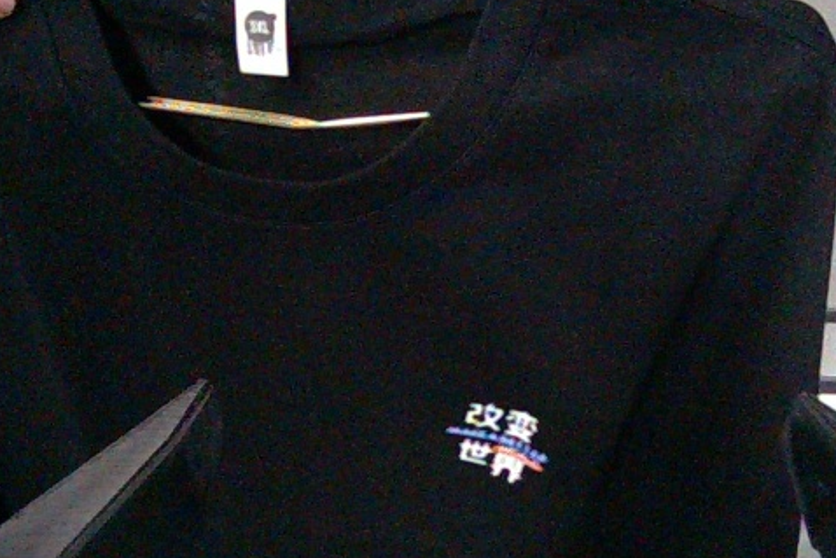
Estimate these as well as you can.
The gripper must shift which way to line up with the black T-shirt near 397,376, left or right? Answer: left
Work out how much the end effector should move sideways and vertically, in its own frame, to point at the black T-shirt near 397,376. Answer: left 3cm / down 13cm
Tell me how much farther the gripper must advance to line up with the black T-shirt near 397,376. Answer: 17cm
